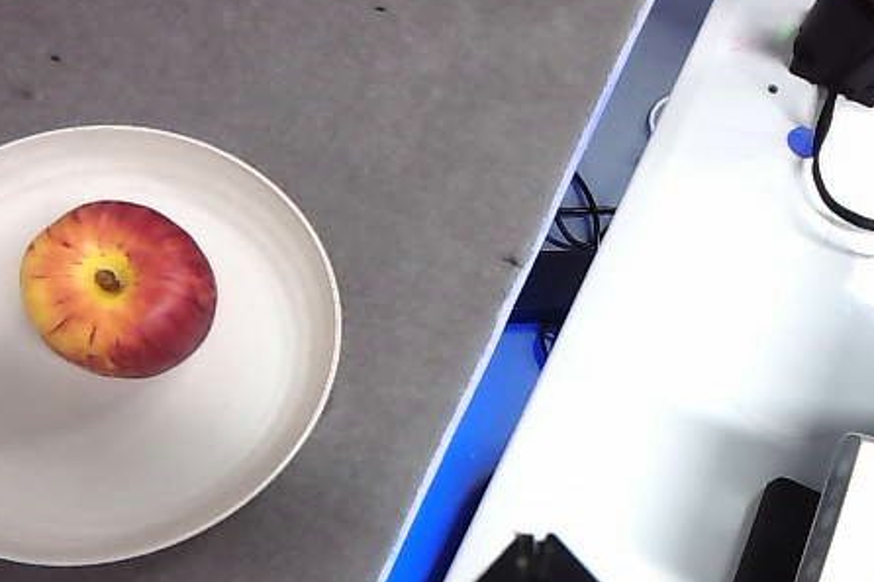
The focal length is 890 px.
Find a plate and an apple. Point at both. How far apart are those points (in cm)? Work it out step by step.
Plate: at (40, 461), depth ≈ 37.7 cm
Apple: at (118, 289), depth ≈ 35.7 cm
Difference in the image plane ≈ 8.2 cm
Depth difference = 37.7 - 35.7 = 2.0 cm
Straight-line distance = sqrt(difference in the image plane^2 + depth difference^2) = sqrt(8.2^2 + 2.0^2) = 8.4 cm
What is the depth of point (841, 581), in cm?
33.6
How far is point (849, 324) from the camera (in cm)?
46.6
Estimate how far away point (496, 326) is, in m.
0.44
